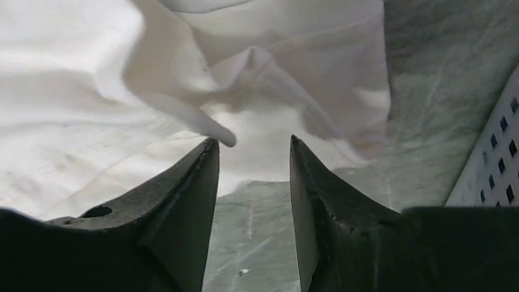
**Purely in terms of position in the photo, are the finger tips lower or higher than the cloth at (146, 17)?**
Lower.

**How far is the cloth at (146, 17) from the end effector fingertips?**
6.4 cm.

